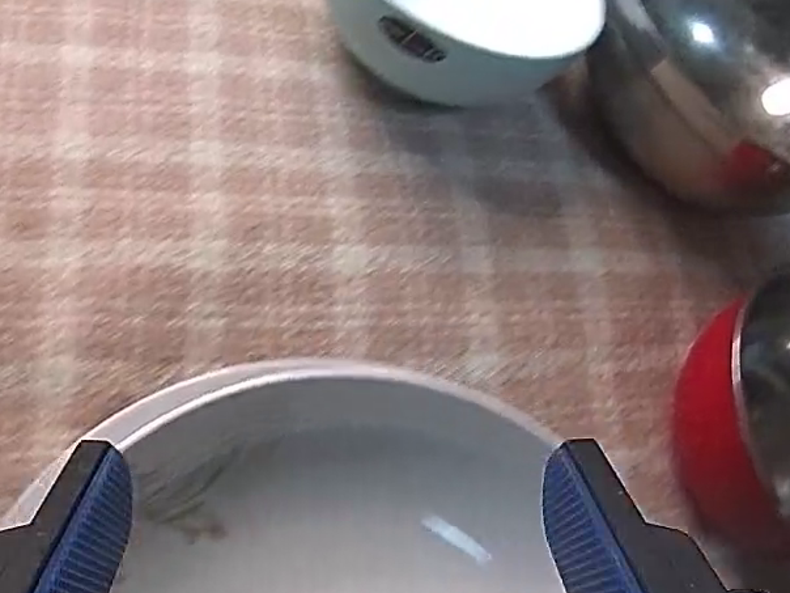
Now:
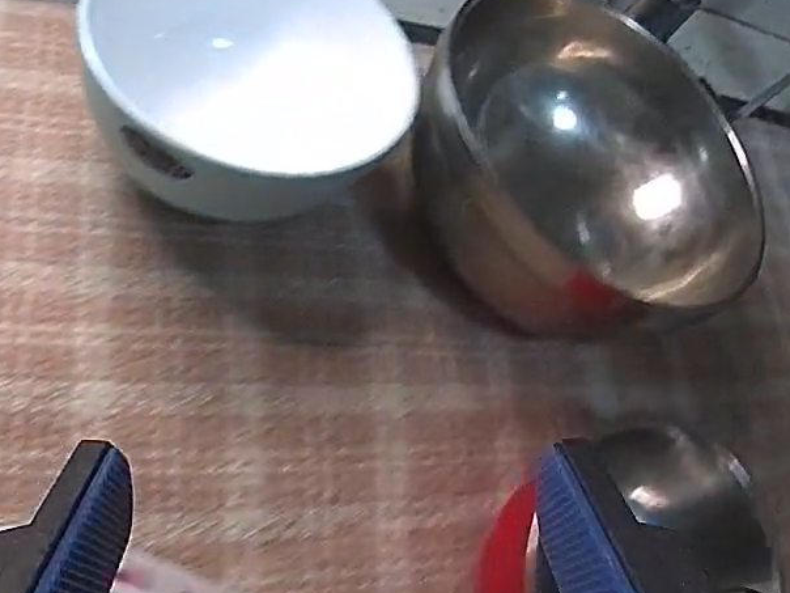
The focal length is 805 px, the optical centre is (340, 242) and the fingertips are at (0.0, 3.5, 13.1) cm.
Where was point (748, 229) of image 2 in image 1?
out of view
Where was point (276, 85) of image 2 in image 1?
out of view
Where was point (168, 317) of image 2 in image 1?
[404, 191]
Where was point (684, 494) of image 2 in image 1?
out of view
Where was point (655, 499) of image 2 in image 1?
out of view
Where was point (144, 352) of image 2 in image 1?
[390, 220]
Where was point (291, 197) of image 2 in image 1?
[520, 80]
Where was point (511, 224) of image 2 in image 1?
[690, 101]
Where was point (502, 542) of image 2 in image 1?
[692, 384]
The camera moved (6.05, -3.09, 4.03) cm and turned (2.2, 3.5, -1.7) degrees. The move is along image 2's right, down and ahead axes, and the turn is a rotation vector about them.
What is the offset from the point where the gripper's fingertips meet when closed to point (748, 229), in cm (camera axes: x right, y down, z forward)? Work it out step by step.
Same point in image 1: out of view, so can't triangulate
Depth by eye ~ 28.5 cm
Right of the camera ~ 15.9 cm
Down from the camera ~ -0.5 cm
Offset = (right, down, depth) - fingertips = (15.9, -0.5, 28.5) - (0.0, 3.5, 13.1) = (15.9, -4.0, 15.4) cm
If I closed now, would that point be between the fingertips? no
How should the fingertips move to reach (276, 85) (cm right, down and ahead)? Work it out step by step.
Same point in image 1: out of view, so can't triangulate
Depth by eye ~ 27.8 cm
Right of the camera = (x - centre x) * depth / focal length = (276 - 340) * 27.8 / 805 = -2.2 cm
Down from the camera = (y - centre y) * depth / focal length = (85 - 242) * 27.8 / 805 = -5.4 cm
Offset = (right, down, depth) - fingertips = (-2.2, -5.4, 27.8) - (0.0, 3.5, 13.1) = (-2.2, -8.9, 14.7) cm
If I closed now, would that point be between the fingertips? no
